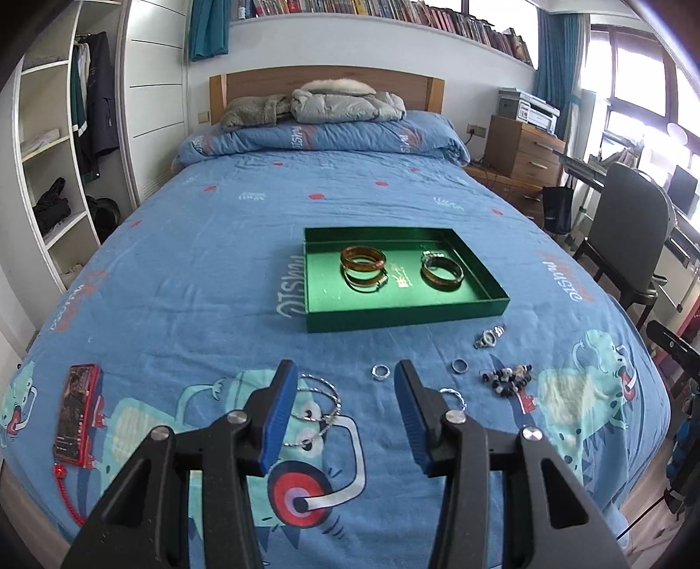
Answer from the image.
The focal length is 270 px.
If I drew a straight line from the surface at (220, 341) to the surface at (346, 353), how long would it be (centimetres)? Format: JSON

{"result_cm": 16.1}

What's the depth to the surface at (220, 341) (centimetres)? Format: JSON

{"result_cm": 31.3}

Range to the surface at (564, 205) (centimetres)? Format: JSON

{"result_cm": 129.2}

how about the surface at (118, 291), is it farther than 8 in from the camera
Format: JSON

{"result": true}

